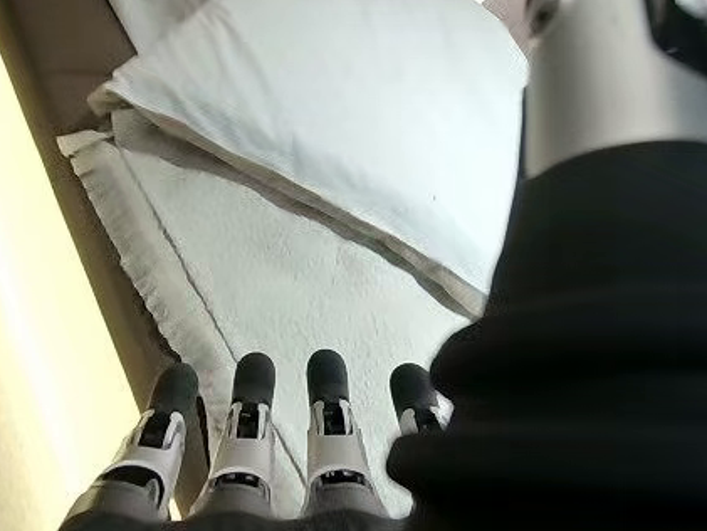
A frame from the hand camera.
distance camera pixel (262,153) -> Pixel (262,153) is at a depth of 23.4 inches.
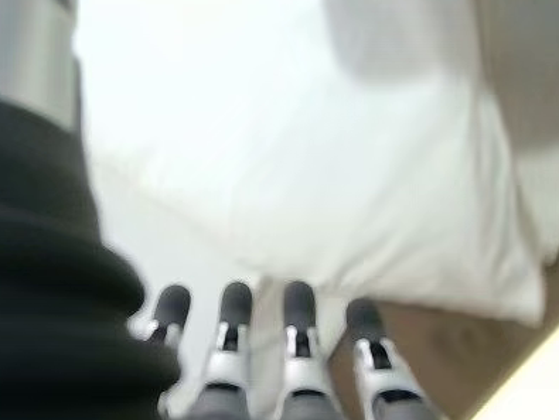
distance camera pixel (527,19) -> Pixel (527,19) is at a depth of 14.2 inches.
